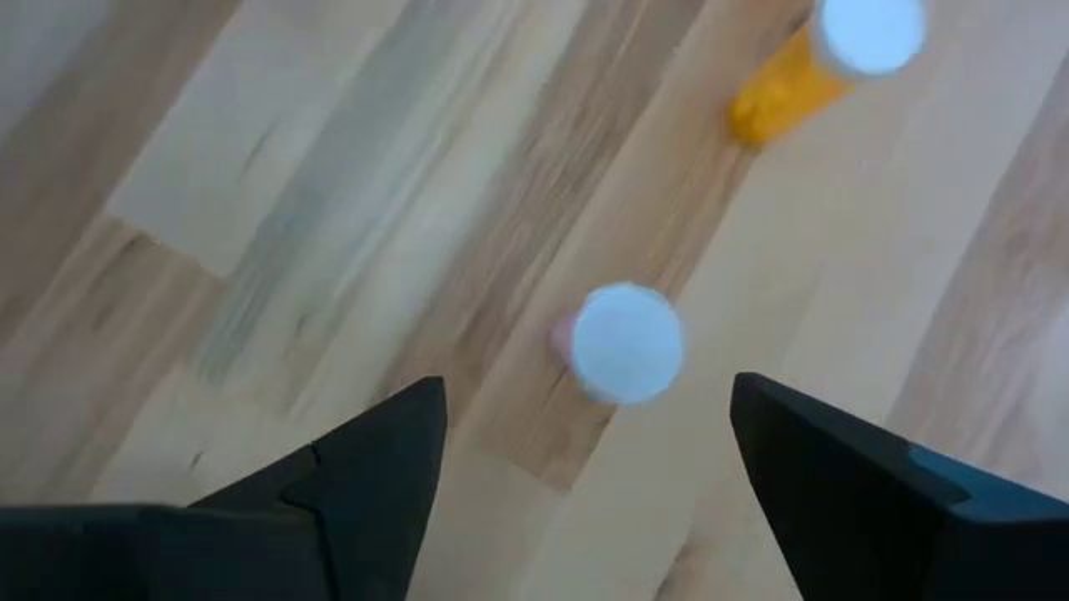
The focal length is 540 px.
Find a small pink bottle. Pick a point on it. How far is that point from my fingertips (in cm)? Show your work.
Where the fingertips would meet: at (590, 400), depth ≈ 11.0 cm
Small pink bottle: at (622, 341), depth ≈ 12.6 cm
Forward = object depth − fingertip depth = 12.6 − 11.0 = 1.6 cm
Right of the fingertips ≈ 0.9 cm
Down from the fingertips ≈ -1.1 cm
Total distance = √(forward² + right² + down²) = √(1.6² + 0.9² + (-1.1)²) = 2.1 cm
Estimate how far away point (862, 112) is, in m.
0.204
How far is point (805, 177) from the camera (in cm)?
20.0
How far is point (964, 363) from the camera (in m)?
0.206
